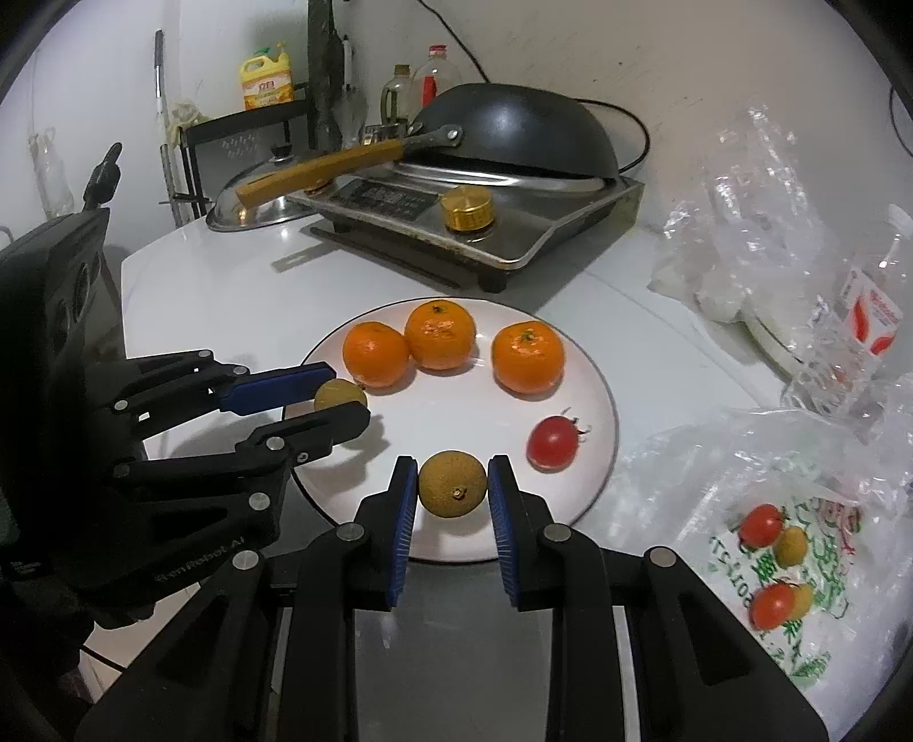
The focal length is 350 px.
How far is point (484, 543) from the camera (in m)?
0.141
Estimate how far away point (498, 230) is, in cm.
24.1
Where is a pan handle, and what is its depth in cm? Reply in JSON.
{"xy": [308, 176], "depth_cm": 27.4}
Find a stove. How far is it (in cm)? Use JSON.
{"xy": [388, 212], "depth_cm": 27.7}
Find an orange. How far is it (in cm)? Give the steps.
Location: (439, 333)
Endpoints: (404, 335), (475, 335)
Span in the image = 475 - 404 = 71 px
Physical span ≈ 4.2 cm
Distance from the camera = focal length * physical span / span in the image = 350 * 4.2 / 71 = 20.7 cm
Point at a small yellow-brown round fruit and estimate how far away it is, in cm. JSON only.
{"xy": [451, 478], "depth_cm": 11.1}
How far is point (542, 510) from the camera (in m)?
0.092
